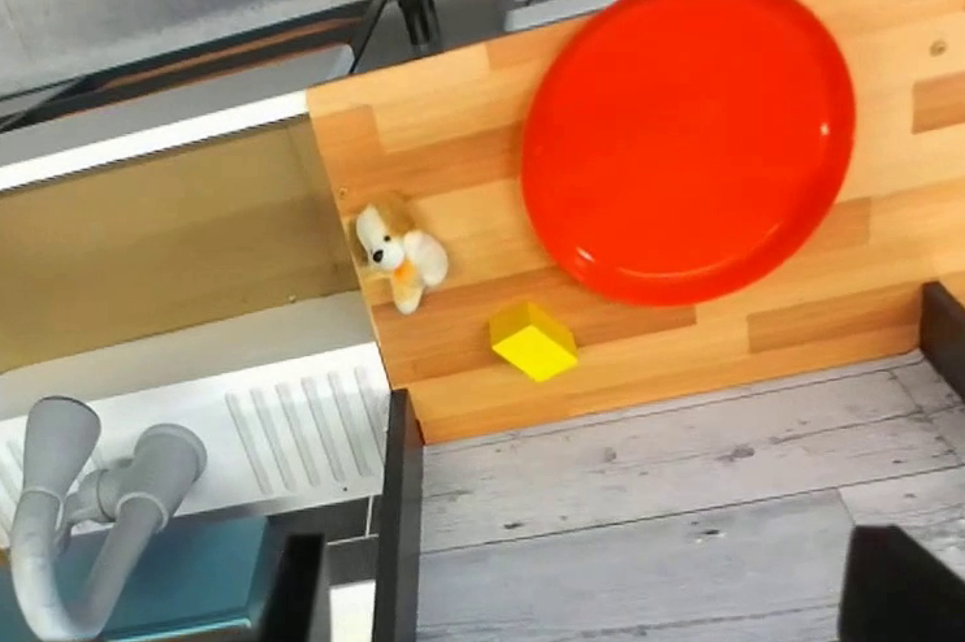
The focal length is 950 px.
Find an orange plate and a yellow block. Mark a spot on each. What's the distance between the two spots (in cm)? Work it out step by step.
Orange plate: at (686, 139), depth ≈ 53.1 cm
Yellow block: at (535, 341), depth ≈ 56.8 cm
Gap across the image ≈ 13.4 cm
Depth gap = 56.8 − 53.1 = 3.7 cm
Total distance = √(gap across the image² + depth gap²) = √(13.4² + 3.7²) = 13.9 cm
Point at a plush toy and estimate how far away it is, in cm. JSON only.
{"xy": [401, 254], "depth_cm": 53.9}
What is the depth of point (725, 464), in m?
0.56
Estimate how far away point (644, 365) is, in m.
0.61
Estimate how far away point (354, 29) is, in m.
0.75
